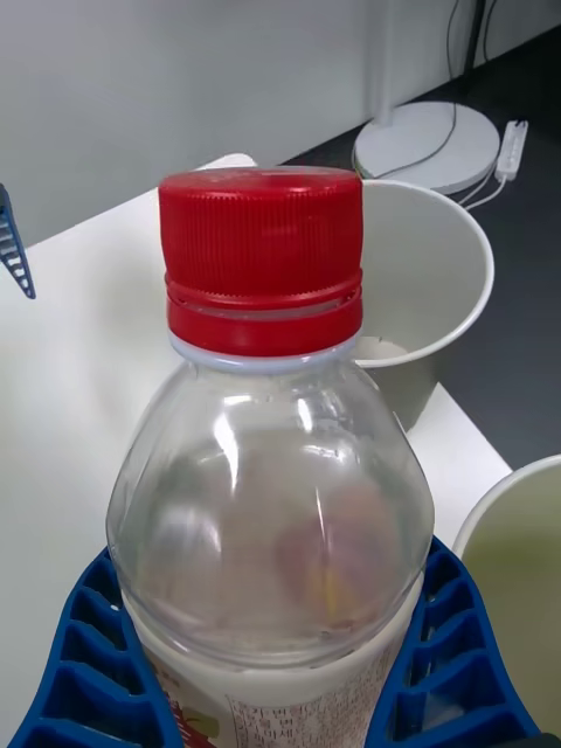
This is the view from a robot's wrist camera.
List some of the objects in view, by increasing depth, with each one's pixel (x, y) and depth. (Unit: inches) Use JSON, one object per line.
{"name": "white bucket", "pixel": [428, 268], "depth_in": 18.8}
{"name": "white power strip", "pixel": [516, 131], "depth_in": 72.3}
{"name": "white round lamp base", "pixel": [414, 131], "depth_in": 77.1}

